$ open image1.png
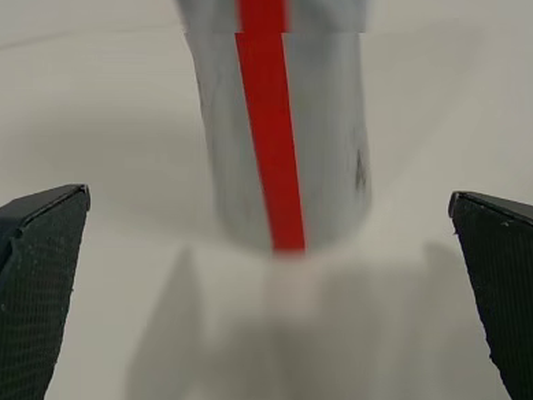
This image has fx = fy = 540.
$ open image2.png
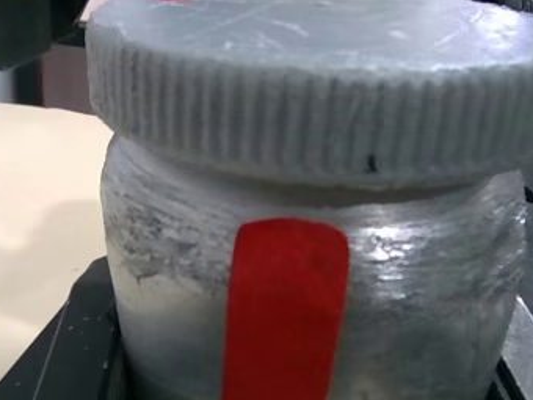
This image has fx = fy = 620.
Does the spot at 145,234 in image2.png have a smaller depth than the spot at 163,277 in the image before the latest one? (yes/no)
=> yes
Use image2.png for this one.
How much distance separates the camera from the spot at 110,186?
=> 0.063 meters
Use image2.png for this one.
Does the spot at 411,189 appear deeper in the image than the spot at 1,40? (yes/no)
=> no
